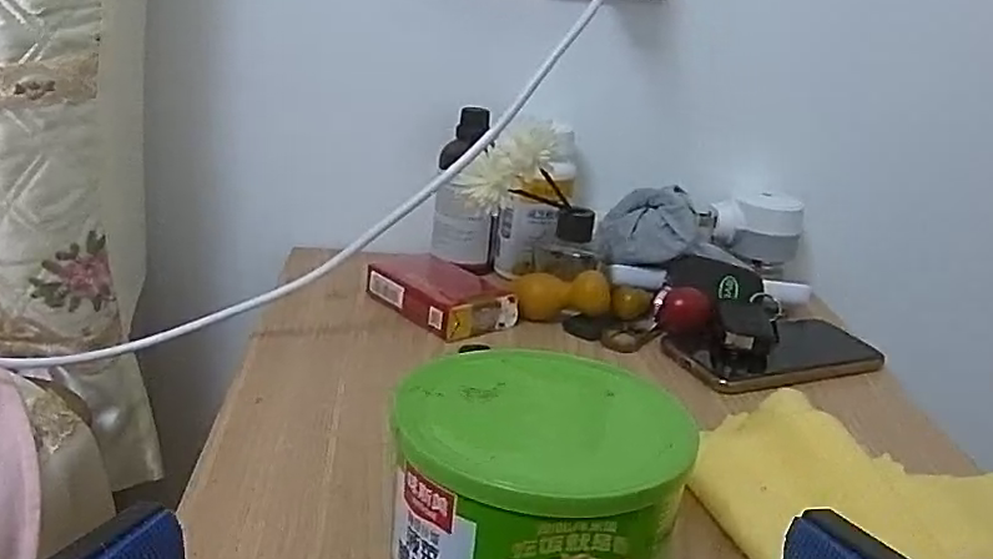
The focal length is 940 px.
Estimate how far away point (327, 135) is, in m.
0.64
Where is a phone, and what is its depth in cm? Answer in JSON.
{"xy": [790, 351], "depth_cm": 55.1}
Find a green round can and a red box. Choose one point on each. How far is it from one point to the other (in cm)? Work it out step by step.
Green round can: pixel (540, 513), depth: about 26.2 cm
Red box: pixel (427, 298), depth: about 54.6 cm
Offset across the image: about 7.6 cm
Depth offset = 54.6 - 26.2 = 28.4 cm
Distance = sqrt(offset across the image^2 + depth offset^2) = sqrt(7.6^2 + 28.4^2) = 29.4 cm
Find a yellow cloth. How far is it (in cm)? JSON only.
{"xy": [865, 495], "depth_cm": 36.1}
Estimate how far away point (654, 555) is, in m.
0.29
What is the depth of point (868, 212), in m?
0.68
